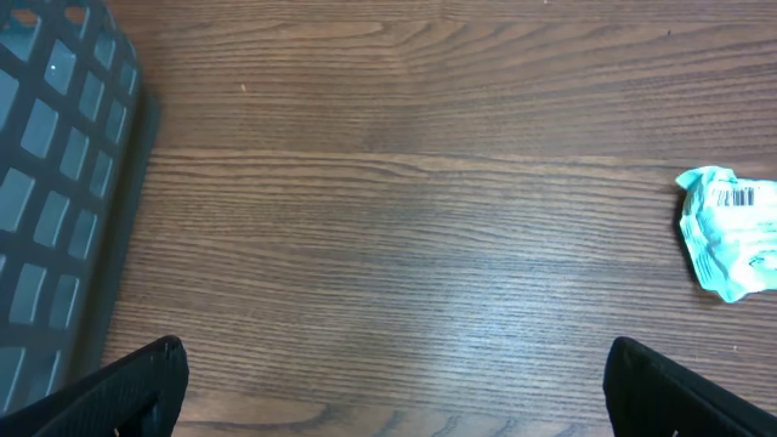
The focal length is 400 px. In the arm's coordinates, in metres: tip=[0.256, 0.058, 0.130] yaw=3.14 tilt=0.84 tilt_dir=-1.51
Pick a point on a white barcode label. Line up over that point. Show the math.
White barcode label: at (738, 198)
Where the gripper would land: (403, 370)
Error right in the picture ≈ 0.193 m
Error up in the picture ≈ 0.092 m
Picture right, in the arm's axes = (cos(yaw), sin(yaw)) = (cos(3.14), sin(3.14)) = (-1.000, 0.002)
Picture up, in the arm's axes = (-sin(yaw), cos(yaw)) = (-0.002, -1.000)
Move = error right × picture right + error up × picture up = 0.193 × (-1.000, 0.002) + 0.092 × (-0.002, -1.000) = (-0.193, -0.092) m
New position = tip + move = (0.256, 0.058) + (-0.193, -0.092) = (0.063, -0.034) m
Length of the move = √((-0.193)² + (-0.092)²) = 0.214 m
Lined up already (within 0.02 m)? 0.214 ≥ 0.02, so no
